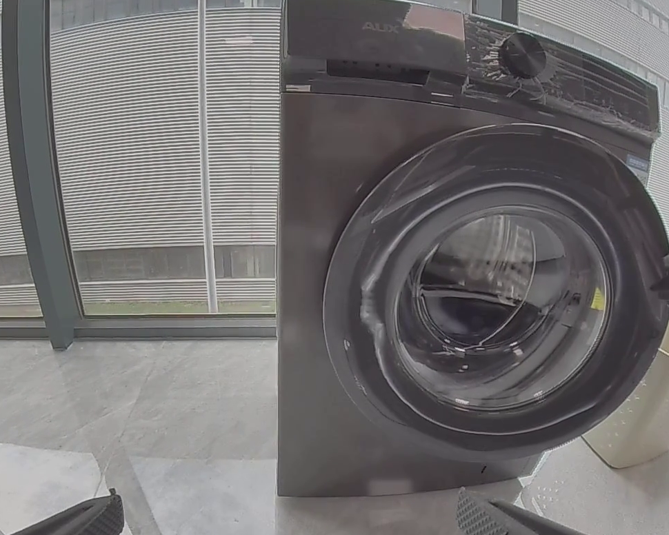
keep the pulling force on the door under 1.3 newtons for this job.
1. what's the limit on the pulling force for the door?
the pulling force should stay under 1.3 newtons.
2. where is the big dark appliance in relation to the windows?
it's standing on the floor right in front of the windows.
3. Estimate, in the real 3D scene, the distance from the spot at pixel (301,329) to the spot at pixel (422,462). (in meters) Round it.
0.38 metres.
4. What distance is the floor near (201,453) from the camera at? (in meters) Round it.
0.71 metres.
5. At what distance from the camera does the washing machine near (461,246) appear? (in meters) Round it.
0.50 metres.
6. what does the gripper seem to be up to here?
it seems to be facing the front of a washing machine, maybe to open its door or do some laundry.
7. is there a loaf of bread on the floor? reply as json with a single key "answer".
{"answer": "no"}
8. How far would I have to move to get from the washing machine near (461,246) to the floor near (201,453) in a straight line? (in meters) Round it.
0.69 metres.
